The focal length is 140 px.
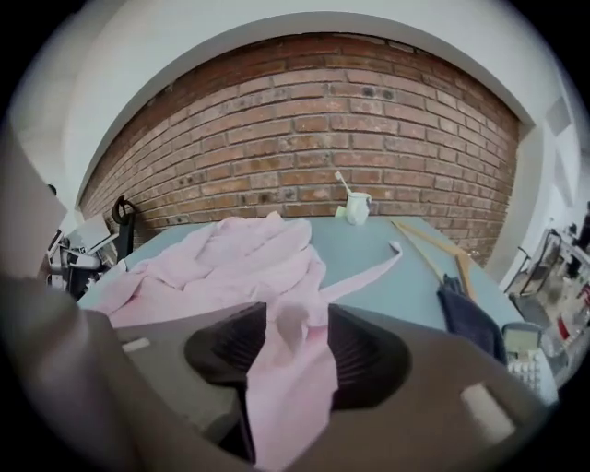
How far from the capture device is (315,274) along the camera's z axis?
22.1cm

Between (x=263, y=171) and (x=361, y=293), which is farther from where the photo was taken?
(x=263, y=171)

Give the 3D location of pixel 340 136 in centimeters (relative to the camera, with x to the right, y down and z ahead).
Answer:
(14.2, -32.2, 38.7)

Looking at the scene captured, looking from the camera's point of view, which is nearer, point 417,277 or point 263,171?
point 417,277

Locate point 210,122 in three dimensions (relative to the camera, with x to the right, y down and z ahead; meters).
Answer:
(-0.328, -0.431, 0.389)

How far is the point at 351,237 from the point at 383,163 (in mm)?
297

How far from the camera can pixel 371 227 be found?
0.411 m

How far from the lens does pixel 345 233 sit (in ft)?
1.278

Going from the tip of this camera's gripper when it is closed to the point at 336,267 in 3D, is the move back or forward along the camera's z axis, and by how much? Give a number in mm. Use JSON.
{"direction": "forward", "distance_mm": 160}

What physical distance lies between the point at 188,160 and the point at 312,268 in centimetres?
66.1

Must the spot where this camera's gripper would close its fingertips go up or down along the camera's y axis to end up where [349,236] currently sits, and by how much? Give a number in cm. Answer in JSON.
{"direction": "up", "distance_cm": 5.1}

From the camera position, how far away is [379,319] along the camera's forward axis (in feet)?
0.206

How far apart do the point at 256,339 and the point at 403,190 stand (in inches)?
23.83

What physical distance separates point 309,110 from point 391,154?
31.3 centimetres

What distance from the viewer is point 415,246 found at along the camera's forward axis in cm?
29.3

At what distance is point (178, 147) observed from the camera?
0.435 meters

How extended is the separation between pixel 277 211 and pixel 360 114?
451mm

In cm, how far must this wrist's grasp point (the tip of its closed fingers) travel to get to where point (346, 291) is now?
14.4

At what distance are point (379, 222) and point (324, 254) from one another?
270mm

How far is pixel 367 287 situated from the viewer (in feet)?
0.704

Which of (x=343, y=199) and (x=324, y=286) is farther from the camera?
(x=343, y=199)

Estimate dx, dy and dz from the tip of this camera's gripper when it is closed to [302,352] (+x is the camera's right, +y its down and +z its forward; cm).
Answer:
(1.3, 7.8, 2.2)

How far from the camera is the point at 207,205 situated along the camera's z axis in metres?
0.550

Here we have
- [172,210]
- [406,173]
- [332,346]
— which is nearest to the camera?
[332,346]

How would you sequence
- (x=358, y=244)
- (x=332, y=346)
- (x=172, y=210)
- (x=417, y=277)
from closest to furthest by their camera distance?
(x=332, y=346) → (x=417, y=277) → (x=358, y=244) → (x=172, y=210)

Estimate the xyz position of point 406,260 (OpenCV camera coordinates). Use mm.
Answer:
(238, 54, 257)

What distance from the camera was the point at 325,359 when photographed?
0.389ft
